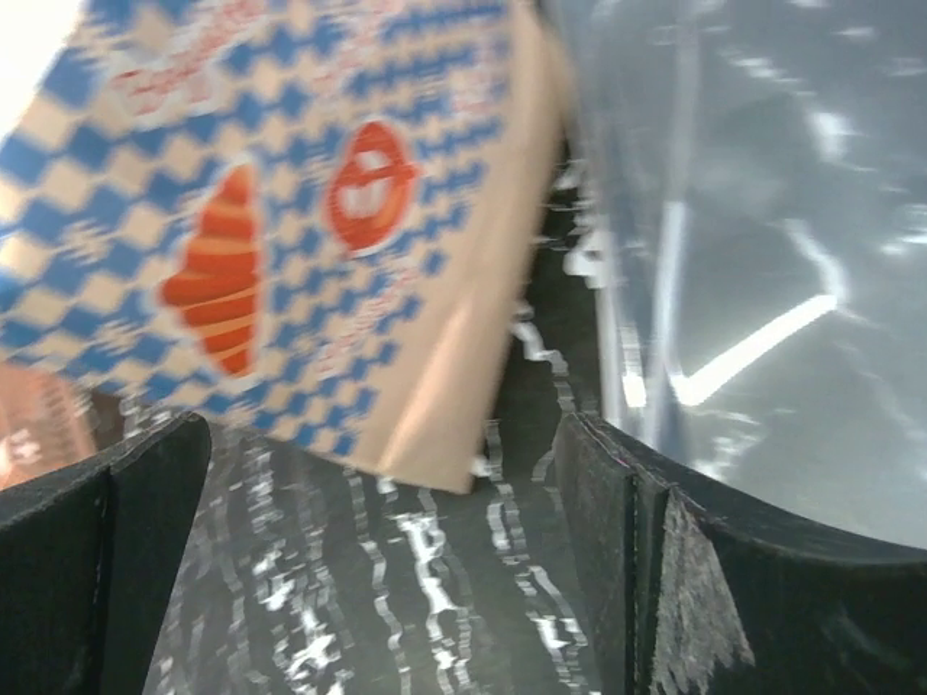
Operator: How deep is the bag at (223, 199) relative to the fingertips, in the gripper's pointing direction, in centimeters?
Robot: Approx. 8.4 cm.
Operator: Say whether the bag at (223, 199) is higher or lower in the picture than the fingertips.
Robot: Higher.
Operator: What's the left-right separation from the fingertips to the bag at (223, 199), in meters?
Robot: Left by 0.051 m.
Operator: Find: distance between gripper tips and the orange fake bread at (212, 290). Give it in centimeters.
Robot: Approx. 9.4 cm.
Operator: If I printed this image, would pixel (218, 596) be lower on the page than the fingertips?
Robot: Yes.
